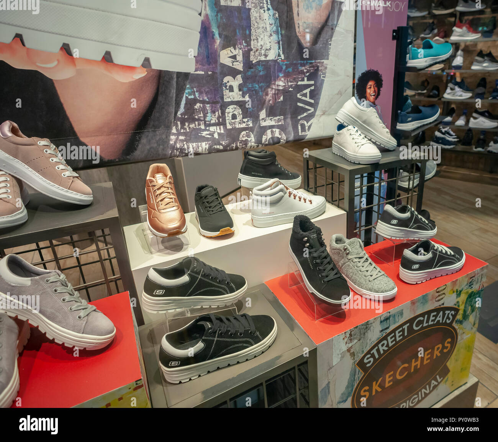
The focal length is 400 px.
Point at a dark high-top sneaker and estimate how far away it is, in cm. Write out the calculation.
Pixel: (316, 262)
Edge pixels: (294, 218), (338, 303)
Size in pixels = √((338 − 294)² + (303 − 218)²) = 96 px
Actual size ≈ 24.2 cm
Distance from the camera = focal length × actual size / size in pixels = 400 × 24.2 / 96 = 100.8 cm
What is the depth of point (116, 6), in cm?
106.8
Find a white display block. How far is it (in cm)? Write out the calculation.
Pixel: (230, 249)
Edge pixels: (130, 261), (345, 231)
Size in pixels = √((345 − 130)² + (261 − 231)²) = 217 px
Actual size ≈ 60.7 cm
Distance from the camera = focal length × actual size / size in pixels = 400 × 60.7 / 217 = 111.9 cm
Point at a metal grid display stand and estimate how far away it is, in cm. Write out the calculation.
Pixel: (362, 187)
Edge pixels: (304, 179), (423, 195)
Size in pixels = √((423 − 304)² + (195 − 179)²) = 120 px
Actual size ≈ 41.8 cm
Distance from the camera = focal length × actual size / size in pixels = 400 × 41.8 / 120 = 139.3 cm
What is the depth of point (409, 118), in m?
1.46
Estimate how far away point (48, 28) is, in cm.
102.9
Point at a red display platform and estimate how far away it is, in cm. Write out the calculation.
Pixel: (362, 312)
Edge pixels: (292, 314), (486, 263)
Size in pixels = √((486 − 292)² + (314 − 263)²) = 201 px
Actual size ≈ 52.1 cm
Distance from the camera = focal length × actual size / size in pixels = 400 × 52.1 / 201 = 103.7 cm
